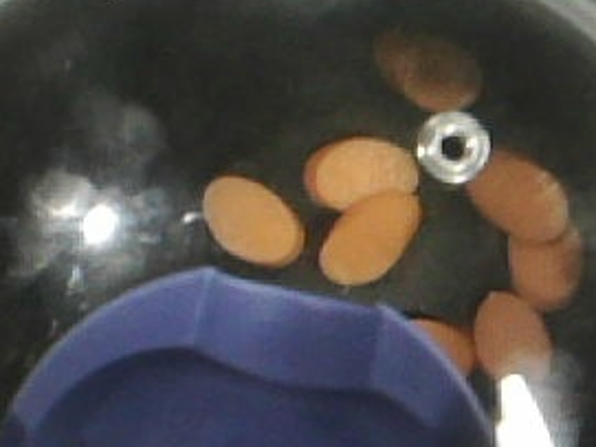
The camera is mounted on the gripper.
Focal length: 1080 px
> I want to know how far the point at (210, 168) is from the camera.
23.3 centimetres
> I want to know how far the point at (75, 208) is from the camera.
23.7 centimetres
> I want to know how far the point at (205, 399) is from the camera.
11.6 centimetres
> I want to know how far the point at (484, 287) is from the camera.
23.4 centimetres
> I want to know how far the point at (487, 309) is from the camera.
23.4 centimetres
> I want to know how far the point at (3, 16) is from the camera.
15.5 centimetres
